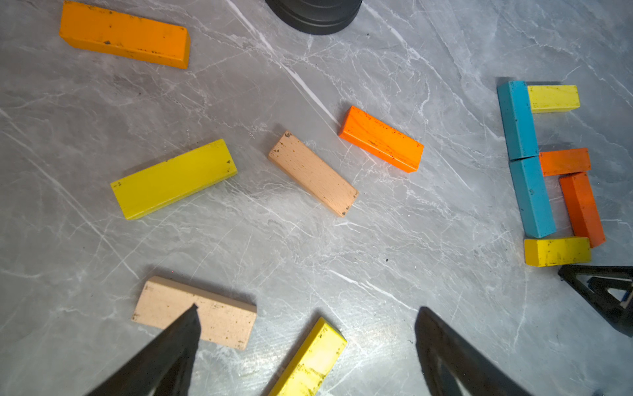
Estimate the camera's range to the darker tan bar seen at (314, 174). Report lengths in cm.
20.5

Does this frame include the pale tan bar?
yes

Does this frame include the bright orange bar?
yes

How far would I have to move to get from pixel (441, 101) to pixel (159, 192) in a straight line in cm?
30.6

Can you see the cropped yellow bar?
yes

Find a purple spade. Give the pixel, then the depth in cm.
no purple spade visible

